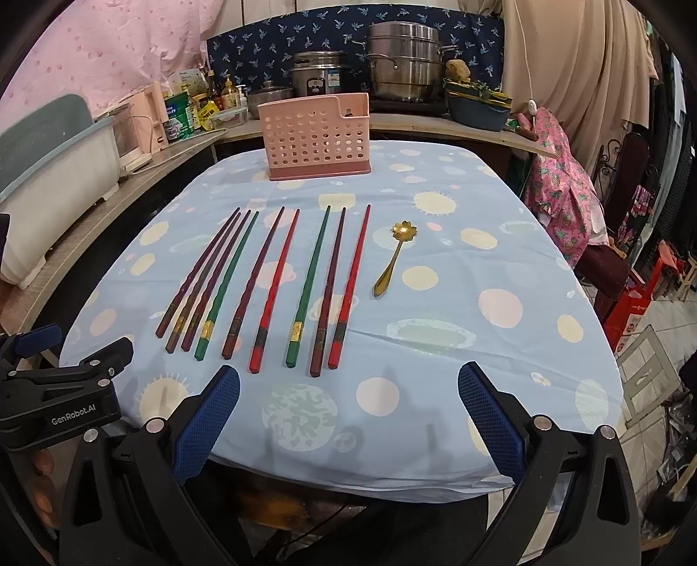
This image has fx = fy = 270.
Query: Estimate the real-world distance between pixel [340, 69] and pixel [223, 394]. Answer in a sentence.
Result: In the real scene, pixel [340, 69] and pixel [223, 394] are separated by 112.5 centimetres, point to point.
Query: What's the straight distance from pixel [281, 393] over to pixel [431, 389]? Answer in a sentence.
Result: The straight-line distance between pixel [281, 393] and pixel [431, 389] is 10.8 centimetres.
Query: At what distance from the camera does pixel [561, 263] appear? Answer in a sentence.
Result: The depth of pixel [561, 263] is 26.4 centimetres.
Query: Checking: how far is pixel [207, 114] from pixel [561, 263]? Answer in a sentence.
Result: The direct distance between pixel [207, 114] and pixel [561, 263] works out to 129.3 centimetres.
